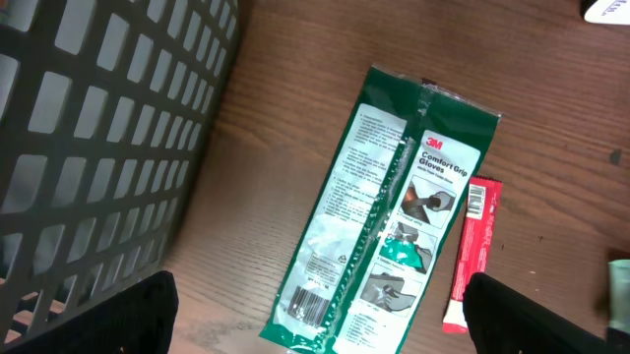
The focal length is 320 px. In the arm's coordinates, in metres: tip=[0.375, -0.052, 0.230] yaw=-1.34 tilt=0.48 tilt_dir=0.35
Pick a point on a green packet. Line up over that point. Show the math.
Green packet: pixel (418, 133)
Where the gripper would land: (330, 215)
Gap right in the picture ≈ 0.086 m
Gap up in the picture ≈ 0.083 m
Picture right, in the arm's axes = (cos(yaw), sin(yaw)) = (cos(-1.34), sin(-1.34)) = (0.229, -0.973)
Picture up, in the arm's axes = (-sin(yaw), cos(yaw)) = (0.973, 0.229)
Move = gap right * picture right + gap up * picture up = 0.086 * (0.229, -0.973) + 0.083 * (0.973, 0.229) = (0.100, -0.065) m
Goal = tip + move = (0.375, -0.052) + (0.100, -0.065) = (0.475, -0.117) m
Distance to move = sqrt(0.100^2 + (-0.065)^2) = 0.119 m
Lined up before moving (within 0.02 m)? 0.119 >= 0.02, so no
